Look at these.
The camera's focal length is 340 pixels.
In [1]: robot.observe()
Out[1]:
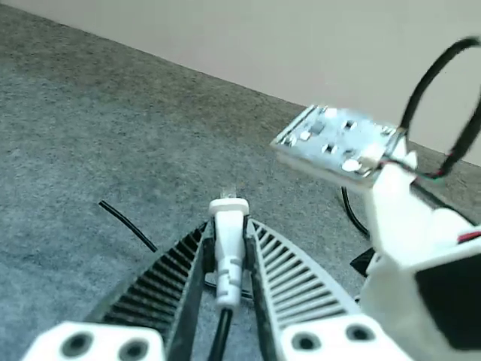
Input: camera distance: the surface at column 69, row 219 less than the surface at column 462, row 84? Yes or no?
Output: yes
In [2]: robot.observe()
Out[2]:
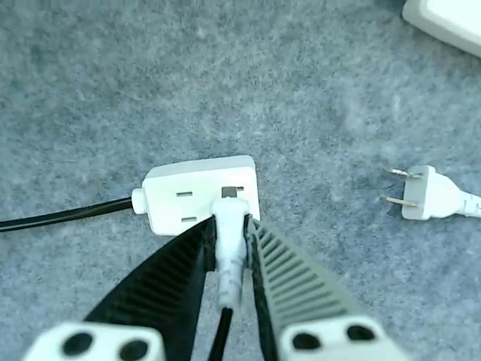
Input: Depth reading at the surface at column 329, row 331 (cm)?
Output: 7.6 centimeters
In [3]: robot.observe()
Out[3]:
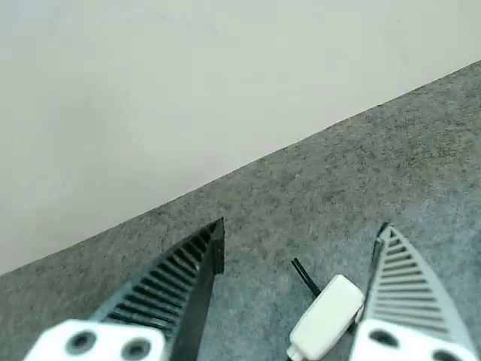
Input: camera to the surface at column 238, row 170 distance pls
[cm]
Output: 31.1 centimeters
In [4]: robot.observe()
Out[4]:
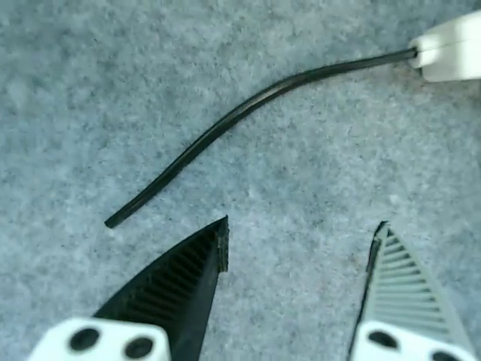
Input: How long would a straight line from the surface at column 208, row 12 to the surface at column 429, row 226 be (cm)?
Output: 12.1 centimeters
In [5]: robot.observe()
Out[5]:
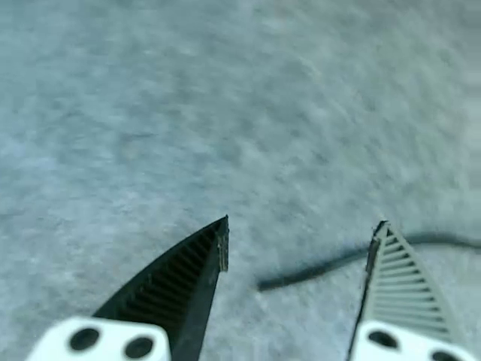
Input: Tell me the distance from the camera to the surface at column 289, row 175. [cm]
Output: 13.9 centimeters
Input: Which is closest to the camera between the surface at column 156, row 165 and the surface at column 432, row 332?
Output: the surface at column 432, row 332
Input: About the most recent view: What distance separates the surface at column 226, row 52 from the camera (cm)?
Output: 13.0 centimeters
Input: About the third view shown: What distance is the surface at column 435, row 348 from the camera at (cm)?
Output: 7.0 centimeters
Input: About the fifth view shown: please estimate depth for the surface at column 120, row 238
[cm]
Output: 12.9 centimeters
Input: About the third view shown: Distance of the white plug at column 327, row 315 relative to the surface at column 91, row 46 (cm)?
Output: 22.1 centimeters
